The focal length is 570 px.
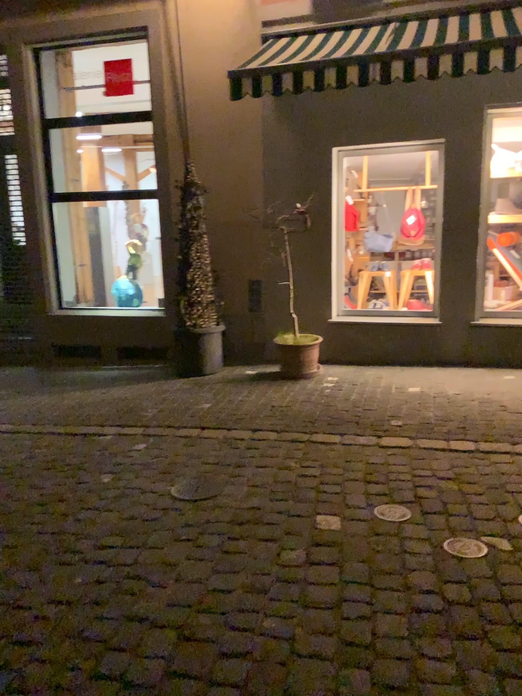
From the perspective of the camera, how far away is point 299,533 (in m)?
2.80

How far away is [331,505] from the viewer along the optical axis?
10.1ft

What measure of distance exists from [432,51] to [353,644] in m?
3.82

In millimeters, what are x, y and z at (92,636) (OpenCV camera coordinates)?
(-606, 1072, 2082)

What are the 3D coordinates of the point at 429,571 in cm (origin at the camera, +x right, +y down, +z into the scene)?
(72, 98, 244)

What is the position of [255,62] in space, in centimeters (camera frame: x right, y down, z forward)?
(-3, -222, 460)

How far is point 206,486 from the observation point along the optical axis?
11.2 ft

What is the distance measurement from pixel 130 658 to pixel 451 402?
11.2 feet

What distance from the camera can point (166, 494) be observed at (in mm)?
3316

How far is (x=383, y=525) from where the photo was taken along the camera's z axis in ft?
9.39

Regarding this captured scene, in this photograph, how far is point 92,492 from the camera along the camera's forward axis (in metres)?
3.41

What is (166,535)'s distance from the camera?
2822 mm

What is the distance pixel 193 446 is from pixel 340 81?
2954mm

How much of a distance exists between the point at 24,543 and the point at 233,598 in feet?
3.85

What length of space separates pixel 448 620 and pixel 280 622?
2.03 ft

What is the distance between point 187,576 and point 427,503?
1.37 meters

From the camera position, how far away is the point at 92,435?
14.8 ft

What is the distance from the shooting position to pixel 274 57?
178 inches
